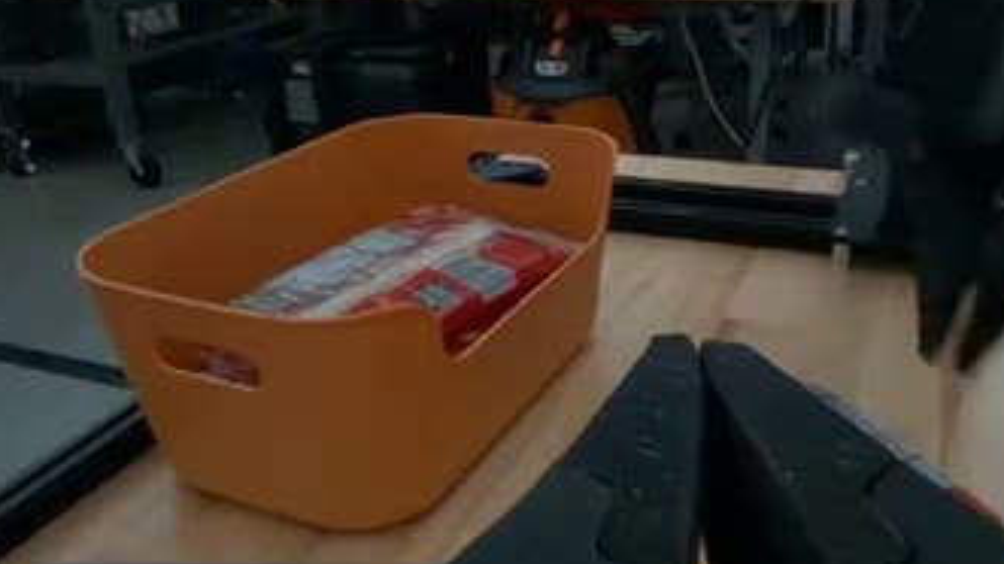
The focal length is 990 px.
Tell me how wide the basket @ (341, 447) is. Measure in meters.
roughly 0.276 m
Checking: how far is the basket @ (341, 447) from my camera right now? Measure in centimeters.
roughly 42.7 cm
